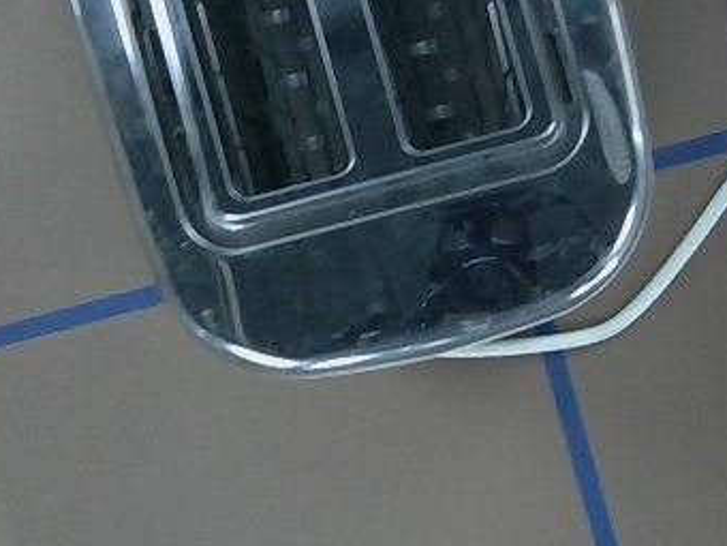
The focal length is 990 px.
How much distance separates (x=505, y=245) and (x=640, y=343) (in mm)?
199

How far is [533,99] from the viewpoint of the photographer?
0.28 m

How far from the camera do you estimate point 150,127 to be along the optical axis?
0.973 feet

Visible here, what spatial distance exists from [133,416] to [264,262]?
0.742 ft

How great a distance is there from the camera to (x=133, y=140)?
298 millimetres

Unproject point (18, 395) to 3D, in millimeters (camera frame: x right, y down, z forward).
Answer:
(-169, 60, 496)

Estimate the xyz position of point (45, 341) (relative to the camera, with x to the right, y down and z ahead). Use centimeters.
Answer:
(-15.5, 3.3, 49.4)

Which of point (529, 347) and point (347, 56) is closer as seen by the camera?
point (347, 56)

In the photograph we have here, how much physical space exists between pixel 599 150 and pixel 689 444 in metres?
0.22

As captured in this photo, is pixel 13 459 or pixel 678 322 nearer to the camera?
pixel 678 322

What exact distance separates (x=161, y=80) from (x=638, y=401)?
10.66 inches

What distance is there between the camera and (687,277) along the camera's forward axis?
17.75 inches

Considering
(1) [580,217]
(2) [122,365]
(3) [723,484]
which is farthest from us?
(2) [122,365]

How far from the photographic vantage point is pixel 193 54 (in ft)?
0.97

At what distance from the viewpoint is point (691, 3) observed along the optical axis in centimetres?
44.8

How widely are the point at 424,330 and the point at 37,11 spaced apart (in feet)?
1.00

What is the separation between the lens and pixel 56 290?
1.616 feet

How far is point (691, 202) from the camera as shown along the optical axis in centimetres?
44.9

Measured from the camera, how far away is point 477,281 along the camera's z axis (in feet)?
0.93

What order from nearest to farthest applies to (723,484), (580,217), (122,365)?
1. (580,217)
2. (723,484)
3. (122,365)

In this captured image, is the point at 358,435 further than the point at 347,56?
Yes

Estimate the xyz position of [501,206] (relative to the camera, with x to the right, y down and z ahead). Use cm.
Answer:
(3.9, -1.9, 28.0)

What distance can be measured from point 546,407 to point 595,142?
20.9cm
